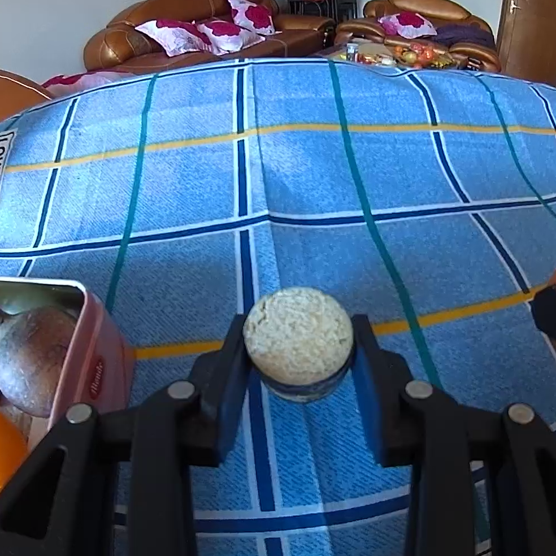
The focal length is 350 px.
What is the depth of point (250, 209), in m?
0.212
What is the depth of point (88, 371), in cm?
10.1
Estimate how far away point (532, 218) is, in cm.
21.6
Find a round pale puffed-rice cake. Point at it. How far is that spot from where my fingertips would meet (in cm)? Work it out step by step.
Where the fingertips would meet: at (299, 327), depth ≈ 13.1 cm
Round pale puffed-rice cake: at (299, 341), depth ≈ 10.0 cm
Forward = object depth - fingertip depth = 10.0 - 13.1 = -3.1 cm
Right of the fingertips ≈ 0.0 cm
Down from the fingertips ≈ -0.4 cm
Distance = √(forward² + right² + down²) = √((-3.1)² + 0.0² + (-0.4)²) = 3.1 cm
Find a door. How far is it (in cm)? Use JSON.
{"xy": [542, 4], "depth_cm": 245.0}
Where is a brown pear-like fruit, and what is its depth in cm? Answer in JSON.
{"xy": [33, 360], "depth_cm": 9.4}
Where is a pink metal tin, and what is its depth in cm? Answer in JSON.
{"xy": [98, 360], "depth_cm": 10.9}
